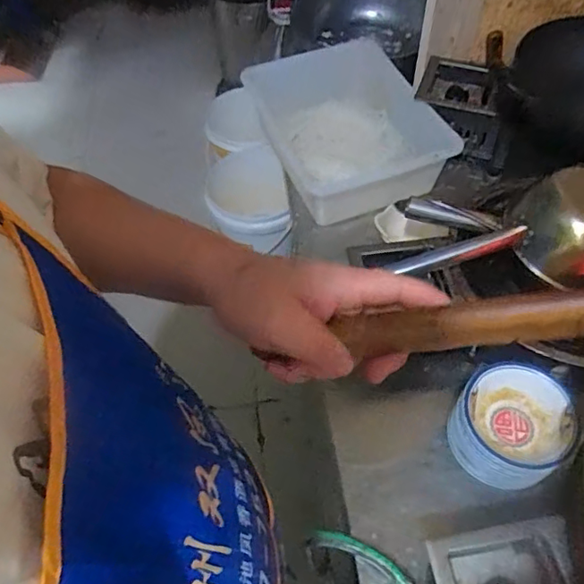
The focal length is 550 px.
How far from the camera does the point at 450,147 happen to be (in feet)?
2.876

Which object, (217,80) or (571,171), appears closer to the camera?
(571,171)

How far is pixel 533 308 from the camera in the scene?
0.311 metres

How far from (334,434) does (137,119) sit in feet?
6.494

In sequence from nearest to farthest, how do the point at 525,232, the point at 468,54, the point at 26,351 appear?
the point at 26,351, the point at 525,232, the point at 468,54

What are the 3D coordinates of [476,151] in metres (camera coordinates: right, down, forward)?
(0.334, -0.254, 1.011)

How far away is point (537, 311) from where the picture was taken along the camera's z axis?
1.015ft

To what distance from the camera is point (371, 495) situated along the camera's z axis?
693mm

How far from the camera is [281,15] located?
1845mm

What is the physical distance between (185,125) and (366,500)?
1.877 m

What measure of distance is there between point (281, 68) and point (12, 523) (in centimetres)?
103.8

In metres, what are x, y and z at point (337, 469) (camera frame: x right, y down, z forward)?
(0.059, 0.230, 0.716)

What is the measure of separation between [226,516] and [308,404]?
438 mm

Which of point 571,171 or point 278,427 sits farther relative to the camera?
point 278,427

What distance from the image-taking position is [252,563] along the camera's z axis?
1.204 ft

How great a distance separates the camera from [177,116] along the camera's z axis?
225.1cm

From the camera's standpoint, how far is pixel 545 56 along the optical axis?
94.8 centimetres

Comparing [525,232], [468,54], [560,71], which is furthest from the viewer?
[468,54]

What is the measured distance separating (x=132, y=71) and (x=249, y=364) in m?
1.944

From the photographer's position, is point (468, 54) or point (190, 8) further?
point (190, 8)

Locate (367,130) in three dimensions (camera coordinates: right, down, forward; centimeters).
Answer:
(14.0, -30.1, 103.8)

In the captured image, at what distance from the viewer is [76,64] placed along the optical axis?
7.796 feet

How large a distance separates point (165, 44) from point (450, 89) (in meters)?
1.652
